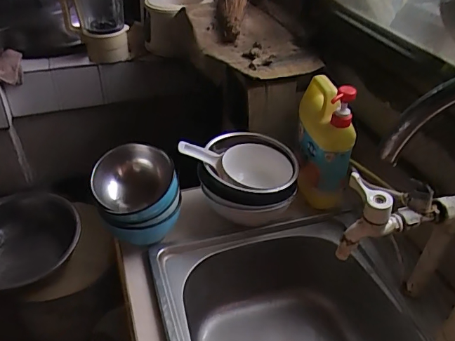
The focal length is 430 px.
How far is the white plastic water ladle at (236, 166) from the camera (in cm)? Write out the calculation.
Edge pixels: (178, 150), (293, 174)
Real span ≈ 21.2 cm
Apparent span = √((293 - 178)² + (174 - 150)²) = 117 px
Distance = focal length × real span / apparent span = 430 × 21.2 / 117 = 77.9 cm
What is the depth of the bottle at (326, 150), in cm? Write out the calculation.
Edge pixels: (325, 75), (324, 209)
Real span ≈ 25.5 cm
Apparent span = √((325 - 324)² + (209 - 75)²) = 134 px
Distance = focal length × real span / apparent span = 430 × 25.5 / 134 = 81.8 cm
